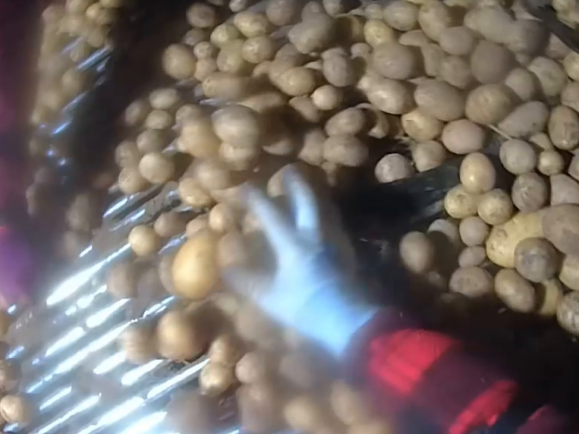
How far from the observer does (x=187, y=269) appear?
486mm

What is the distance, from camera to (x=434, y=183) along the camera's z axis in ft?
1.75

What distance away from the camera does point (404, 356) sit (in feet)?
1.12

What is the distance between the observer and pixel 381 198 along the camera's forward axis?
21.13 inches

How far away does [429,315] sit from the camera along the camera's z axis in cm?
46.0

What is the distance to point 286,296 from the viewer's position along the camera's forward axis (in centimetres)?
40.9

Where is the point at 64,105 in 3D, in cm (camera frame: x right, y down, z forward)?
(-35.0, -18.4, 65.5)

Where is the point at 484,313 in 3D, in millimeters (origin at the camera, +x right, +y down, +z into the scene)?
(204, 97, 452)

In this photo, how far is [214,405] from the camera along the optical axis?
521mm

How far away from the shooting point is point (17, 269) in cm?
60.6

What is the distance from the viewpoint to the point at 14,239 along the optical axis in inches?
24.18
